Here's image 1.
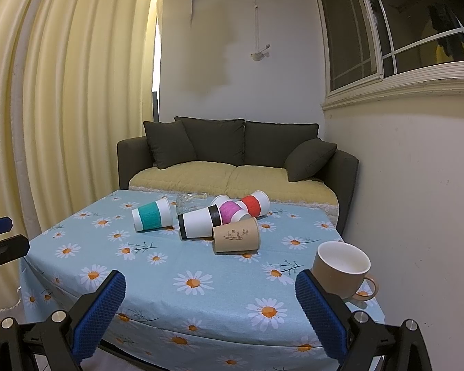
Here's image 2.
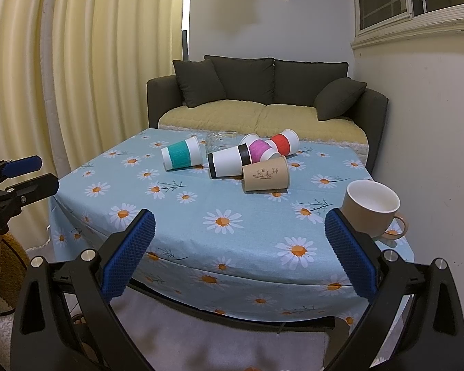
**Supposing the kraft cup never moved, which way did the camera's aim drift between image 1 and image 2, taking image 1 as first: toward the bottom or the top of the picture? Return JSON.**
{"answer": "the bottom"}

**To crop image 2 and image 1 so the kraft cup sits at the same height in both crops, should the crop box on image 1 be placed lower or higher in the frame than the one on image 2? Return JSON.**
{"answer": "lower"}

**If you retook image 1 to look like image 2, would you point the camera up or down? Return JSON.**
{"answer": "down"}

